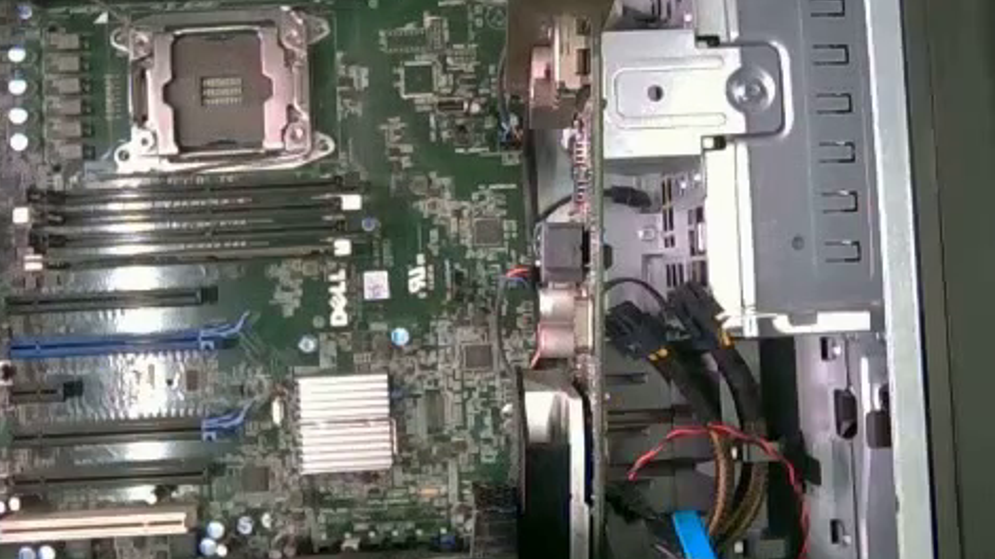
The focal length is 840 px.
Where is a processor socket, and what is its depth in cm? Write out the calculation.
Pixel: (219, 94)
Opposite edges: (130, 92), (308, 88)
Size in the image = √((308 − 130)² + (92 − 88)²) = 178 px
Real size ≈ 8.4 cm
Distance = focal length × real size ÷ size in the image = 840 × 8.4 ÷ 178 = 39.6 cm
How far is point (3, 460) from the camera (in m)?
0.388
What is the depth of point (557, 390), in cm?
13.9
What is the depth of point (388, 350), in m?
0.394
